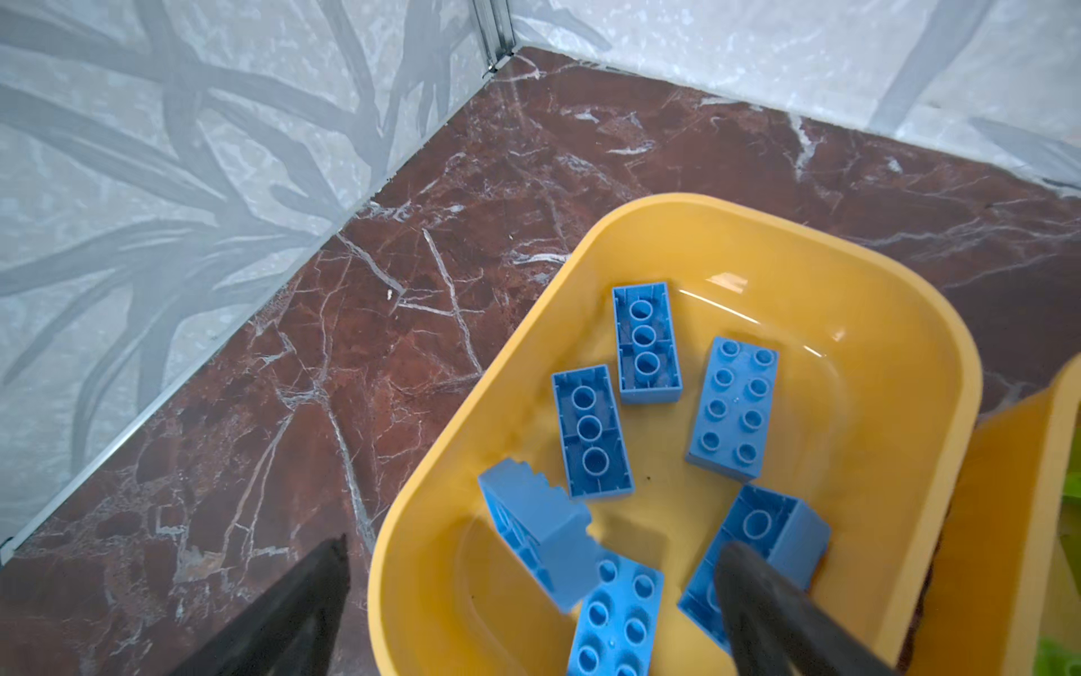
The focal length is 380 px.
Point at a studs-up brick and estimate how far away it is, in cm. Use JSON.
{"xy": [726, 449], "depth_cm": 18.5}
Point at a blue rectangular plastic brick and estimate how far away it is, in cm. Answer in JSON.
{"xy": [651, 381], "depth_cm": 21.0}
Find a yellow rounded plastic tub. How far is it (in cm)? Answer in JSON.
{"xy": [876, 400], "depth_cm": 18.0}
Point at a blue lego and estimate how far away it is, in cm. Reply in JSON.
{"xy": [542, 522], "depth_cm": 15.0}
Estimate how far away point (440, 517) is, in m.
0.19
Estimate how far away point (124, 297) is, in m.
0.33
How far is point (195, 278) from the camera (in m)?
0.36
